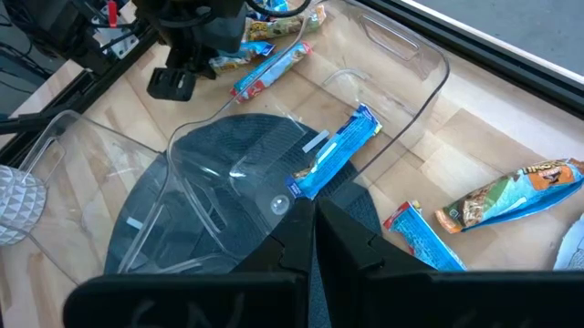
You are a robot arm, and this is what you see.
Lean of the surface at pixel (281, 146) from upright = 90°
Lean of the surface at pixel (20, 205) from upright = 0°
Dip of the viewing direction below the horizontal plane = 61°
